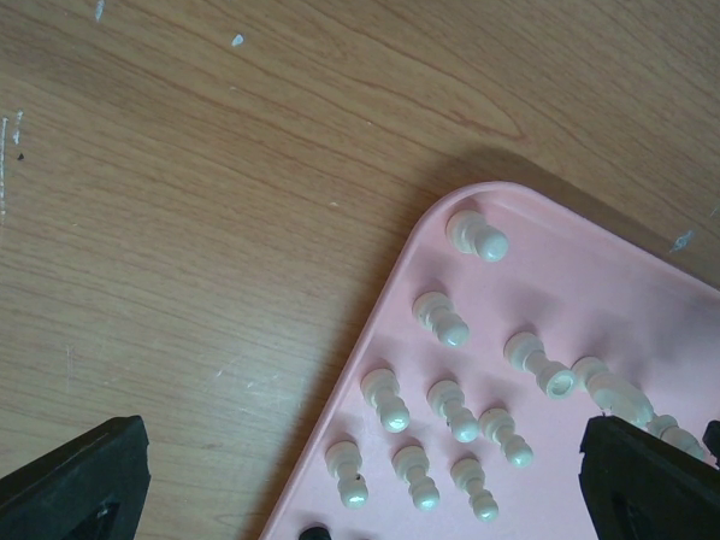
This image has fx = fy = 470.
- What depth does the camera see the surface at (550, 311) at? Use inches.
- approximately 8.2 inches
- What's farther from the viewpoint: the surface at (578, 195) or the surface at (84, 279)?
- the surface at (578, 195)
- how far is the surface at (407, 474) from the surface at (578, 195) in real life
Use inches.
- approximately 5.5 inches
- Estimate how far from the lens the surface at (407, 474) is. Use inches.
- approximately 8.1 inches
